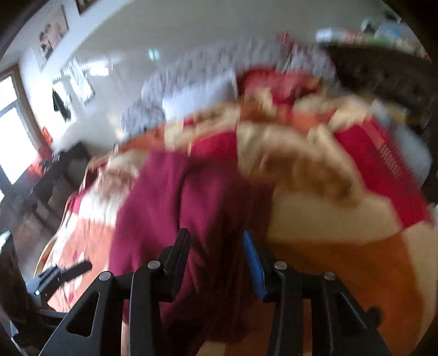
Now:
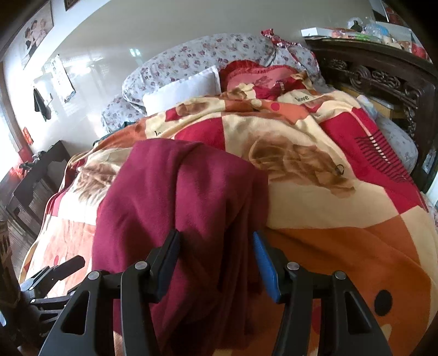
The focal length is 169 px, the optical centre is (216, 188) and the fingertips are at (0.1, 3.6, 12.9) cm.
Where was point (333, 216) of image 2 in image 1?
[335, 230]
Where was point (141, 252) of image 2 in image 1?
[152, 255]
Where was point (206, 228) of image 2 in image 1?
[205, 236]
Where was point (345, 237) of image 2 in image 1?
[346, 252]
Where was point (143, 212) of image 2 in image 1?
[155, 218]
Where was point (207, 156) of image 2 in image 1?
[210, 172]
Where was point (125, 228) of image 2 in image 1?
[140, 231]
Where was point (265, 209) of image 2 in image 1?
[266, 222]
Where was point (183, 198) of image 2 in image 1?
[187, 209]
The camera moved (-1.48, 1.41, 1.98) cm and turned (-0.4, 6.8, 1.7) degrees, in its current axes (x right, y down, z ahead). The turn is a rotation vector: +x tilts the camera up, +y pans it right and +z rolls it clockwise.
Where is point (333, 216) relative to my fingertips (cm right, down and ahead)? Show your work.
In image 1: (335, 230)
Lens distortion: significant, but it mostly cancels in the depth
Without the rotation = (335, 230) rotated by (0.4, -6.8, -1.7) degrees = (308, 223)
Disparity in x = 308 - 333 = -25 px
Pixels from centre = 308 - 216 = 92 px
Depth = (focal length * move right - pixels from centre * move ahead) / disparity = (169 * (-1.48) - 92 * 1.98) / (-25) = (-250.12 - 182.16) / (-25) = -432.28 / (-25) = 17.3 cm
Right of the camera ≈ 14.7 cm
Down from the camera ≈ 3.4 cm
From the fingertips = (right, down, depth) - fingertips = (14.7, 3.4, 17.3) - (0.1, 3.6, 12.9) = (14.6, -0.2, 4.4) cm
Is that point where the fingertips would close? no
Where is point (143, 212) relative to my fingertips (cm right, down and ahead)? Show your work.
In image 1: (155, 218)
Lens distortion: too large to triangulate
Depth ≈ 14.8 cm
Right of the camera ≈ -6.8 cm
Down from the camera ≈ 2.2 cm
From the fingertips = (right, down, depth) - fingertips = (-6.8, 2.2, 14.8) - (0.1, 3.6, 12.9) = (-6.9, -1.4, 1.9) cm
Is that point where the fingertips would close? no
